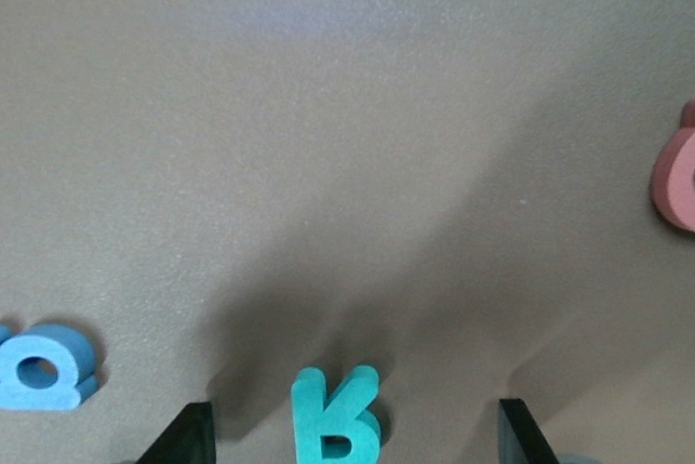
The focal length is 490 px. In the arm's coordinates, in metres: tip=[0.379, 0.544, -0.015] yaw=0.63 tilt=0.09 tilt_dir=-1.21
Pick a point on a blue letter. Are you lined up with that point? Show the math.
Blue letter: pixel (338, 434)
Going straight down, the gripper lands at: (357, 406)
Offset right in the picture ≈ -0.003 m
Offset up in the picture ≈ 0.004 m
Picture right, in the arm's axes = (cos(yaw), sin(yaw)) = (cos(0.63), sin(0.63)) = (0.808, 0.589)
Picture up, in the arm's axes = (-sin(yaw), cos(yaw)) = (-0.589, 0.808)
Move = offset right × picture right + offset up × picture up = -0.003 × (0.808, 0.589) + 0.004 × (-0.589, 0.808) = (-0.005, 0.001) m
Target = tip + move = (0.379, 0.544) + (-0.005, 0.001) = (0.374, 0.545) m
Distance to move = √((-0.005)² + 0.001²) = 0.005 m
Lined up (within 0.02 m)? 0.005 < 0.02, so yes
